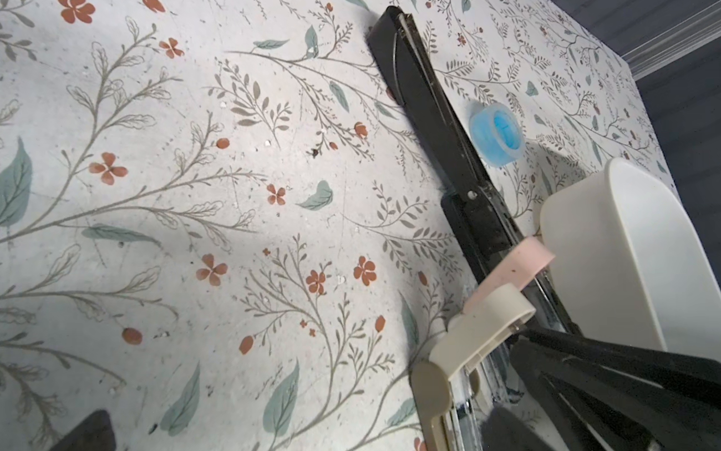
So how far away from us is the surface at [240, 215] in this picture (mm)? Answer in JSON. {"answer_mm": 185}
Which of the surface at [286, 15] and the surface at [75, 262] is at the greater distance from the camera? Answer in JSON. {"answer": "surface at [286, 15]"}
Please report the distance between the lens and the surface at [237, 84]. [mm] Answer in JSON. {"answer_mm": 207}
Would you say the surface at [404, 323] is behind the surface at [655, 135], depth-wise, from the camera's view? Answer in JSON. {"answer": false}
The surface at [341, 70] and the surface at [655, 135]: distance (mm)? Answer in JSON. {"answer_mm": 756}
